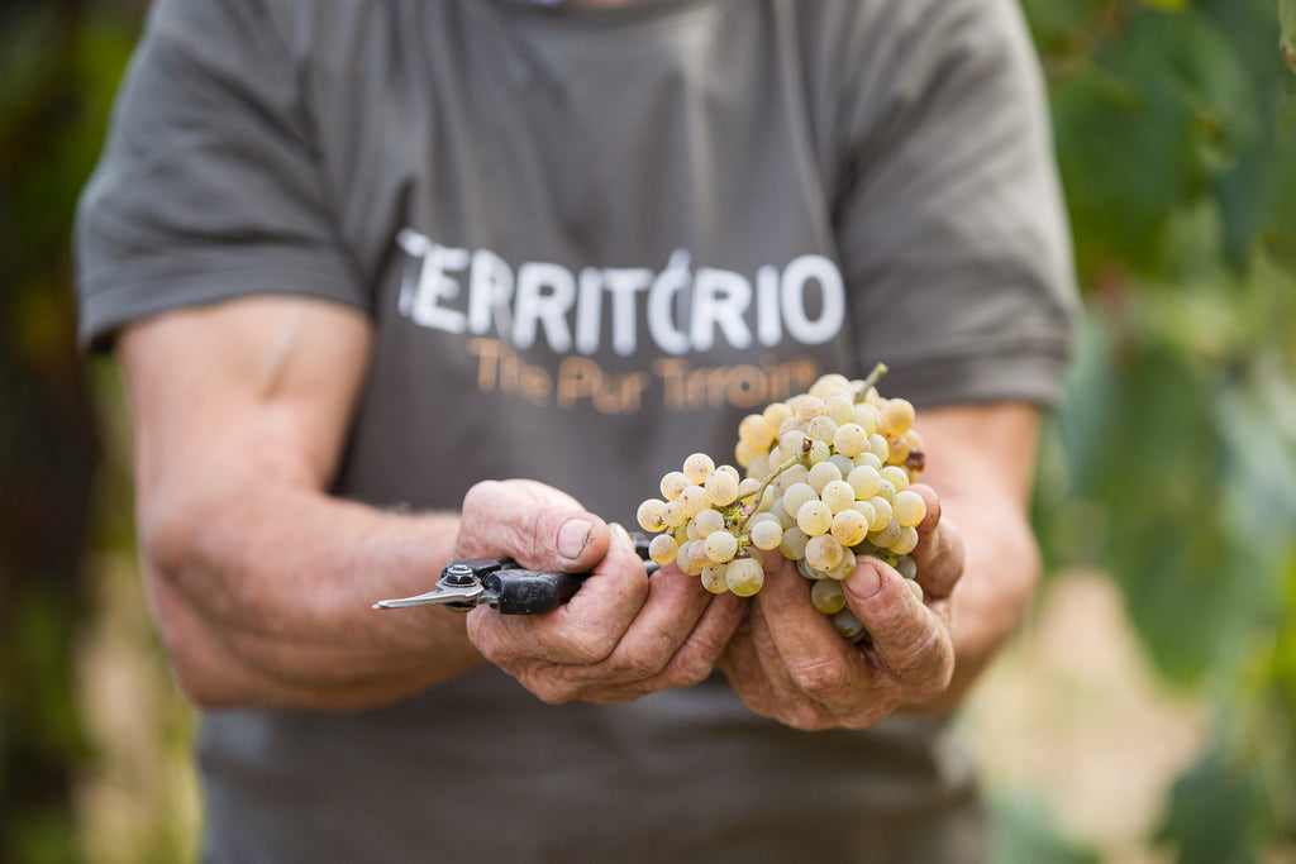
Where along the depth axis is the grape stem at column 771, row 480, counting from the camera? 0.902 metres
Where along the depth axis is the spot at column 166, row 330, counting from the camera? 1.245 metres
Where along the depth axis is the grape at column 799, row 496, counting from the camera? 0.897 metres
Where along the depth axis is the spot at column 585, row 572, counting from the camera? 0.930 metres
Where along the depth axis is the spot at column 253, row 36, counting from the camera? 1.273 metres
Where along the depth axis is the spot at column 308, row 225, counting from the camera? 1.267 metres
